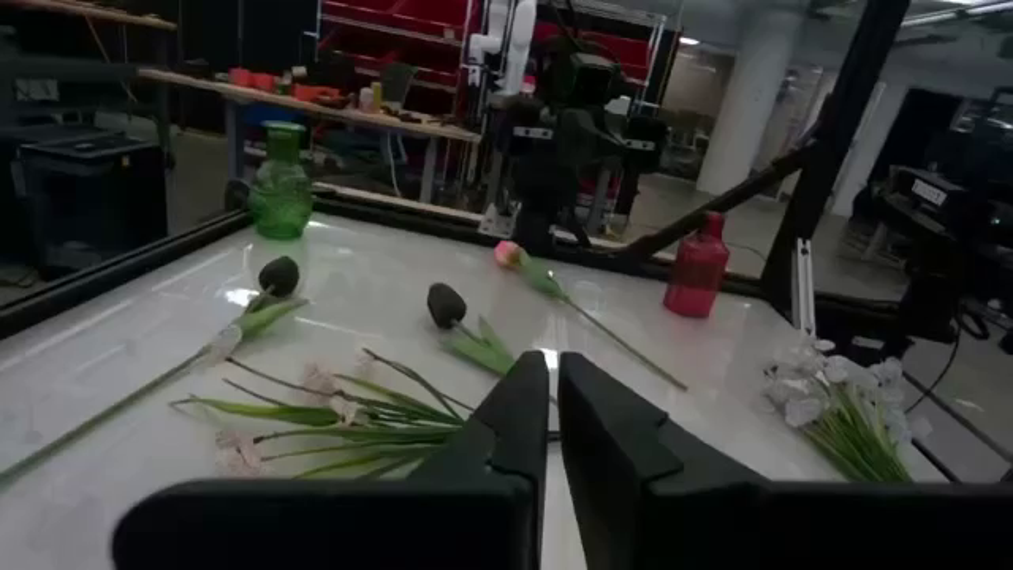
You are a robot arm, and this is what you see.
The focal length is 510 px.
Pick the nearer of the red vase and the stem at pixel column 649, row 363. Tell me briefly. Closer: the stem
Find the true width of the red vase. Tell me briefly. About 59 mm, judging by the image.
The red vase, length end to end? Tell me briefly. around 127 mm
